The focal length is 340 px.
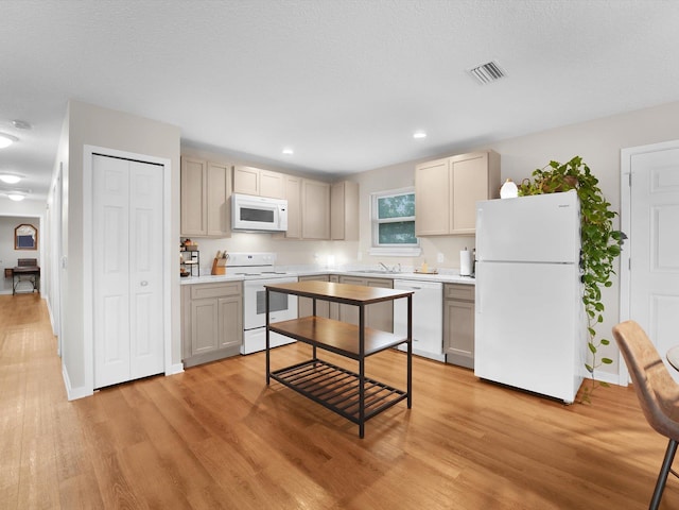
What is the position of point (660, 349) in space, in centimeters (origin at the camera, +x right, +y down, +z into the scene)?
(270, 79, 285)

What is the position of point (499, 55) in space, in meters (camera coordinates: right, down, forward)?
(0.99, -1.23, 2.10)

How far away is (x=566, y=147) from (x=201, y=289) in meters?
3.87

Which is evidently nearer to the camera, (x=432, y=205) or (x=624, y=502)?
(x=624, y=502)

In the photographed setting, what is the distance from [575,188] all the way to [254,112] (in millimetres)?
2787

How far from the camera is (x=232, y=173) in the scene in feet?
13.3

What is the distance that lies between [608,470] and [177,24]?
3.34 metres

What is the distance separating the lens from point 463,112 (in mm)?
2939

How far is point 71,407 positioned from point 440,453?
2730 millimetres

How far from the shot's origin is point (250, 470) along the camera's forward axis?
6.09ft

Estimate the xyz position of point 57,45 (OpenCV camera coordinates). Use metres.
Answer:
(-1.66, -1.23, 1.99)

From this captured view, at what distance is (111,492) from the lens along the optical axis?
66.6 inches

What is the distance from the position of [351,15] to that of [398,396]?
8.48ft

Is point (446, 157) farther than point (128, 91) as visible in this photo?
Yes

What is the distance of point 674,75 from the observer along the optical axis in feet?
7.71

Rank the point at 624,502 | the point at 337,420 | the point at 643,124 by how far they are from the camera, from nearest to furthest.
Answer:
the point at 624,502 < the point at 337,420 < the point at 643,124

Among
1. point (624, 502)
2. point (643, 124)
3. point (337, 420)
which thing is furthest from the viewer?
point (643, 124)

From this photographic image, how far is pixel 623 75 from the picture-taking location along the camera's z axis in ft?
7.70

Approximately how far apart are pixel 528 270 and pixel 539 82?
140cm

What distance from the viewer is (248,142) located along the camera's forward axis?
3.81 m

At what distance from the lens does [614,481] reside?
1752 mm

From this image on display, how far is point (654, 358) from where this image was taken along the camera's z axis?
1.61 m

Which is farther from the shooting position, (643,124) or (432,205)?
(432,205)
